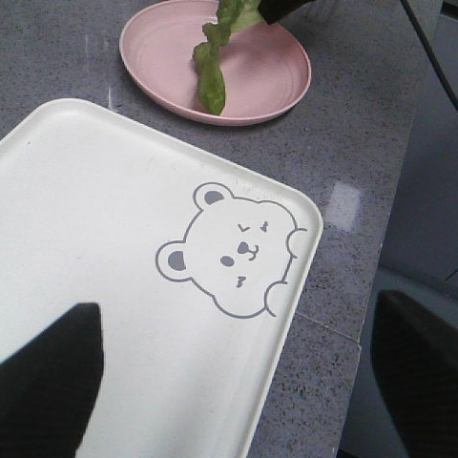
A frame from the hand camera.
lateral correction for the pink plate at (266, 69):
right
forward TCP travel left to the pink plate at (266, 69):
17.4 in
